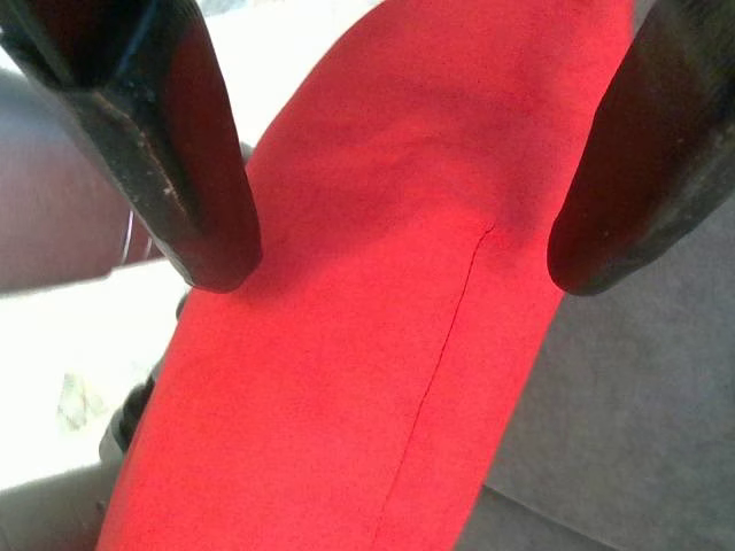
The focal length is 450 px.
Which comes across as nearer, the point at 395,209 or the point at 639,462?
the point at 395,209

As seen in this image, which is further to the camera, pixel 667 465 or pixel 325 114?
pixel 667 465

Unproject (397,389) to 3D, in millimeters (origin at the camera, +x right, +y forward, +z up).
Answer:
(6, 98, -24)

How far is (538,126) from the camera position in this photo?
12.1cm

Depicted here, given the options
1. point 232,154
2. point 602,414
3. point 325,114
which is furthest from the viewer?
point 602,414

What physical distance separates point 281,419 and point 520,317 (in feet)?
0.198

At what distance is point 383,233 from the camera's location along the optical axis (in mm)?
109

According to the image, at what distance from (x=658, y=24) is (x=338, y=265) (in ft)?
0.239

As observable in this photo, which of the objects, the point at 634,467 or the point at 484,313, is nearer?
the point at 484,313

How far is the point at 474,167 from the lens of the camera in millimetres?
114

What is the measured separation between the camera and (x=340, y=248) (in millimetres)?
108

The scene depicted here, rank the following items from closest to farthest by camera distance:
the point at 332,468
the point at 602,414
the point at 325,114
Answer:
the point at 332,468
the point at 325,114
the point at 602,414

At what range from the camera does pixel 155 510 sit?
98mm

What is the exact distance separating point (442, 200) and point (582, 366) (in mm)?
274

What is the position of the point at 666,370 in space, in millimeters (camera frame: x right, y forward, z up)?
(212, 323, -66)

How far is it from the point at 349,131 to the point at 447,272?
45 millimetres

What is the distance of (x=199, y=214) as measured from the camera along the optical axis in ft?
0.219

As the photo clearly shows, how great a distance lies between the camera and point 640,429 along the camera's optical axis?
333 millimetres

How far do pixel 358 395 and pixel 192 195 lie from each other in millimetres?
55

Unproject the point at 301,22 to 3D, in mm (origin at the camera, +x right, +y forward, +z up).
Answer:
(-108, 701, 400)

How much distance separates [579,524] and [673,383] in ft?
0.449

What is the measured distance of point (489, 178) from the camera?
0.372 ft

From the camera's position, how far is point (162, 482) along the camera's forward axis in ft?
0.326
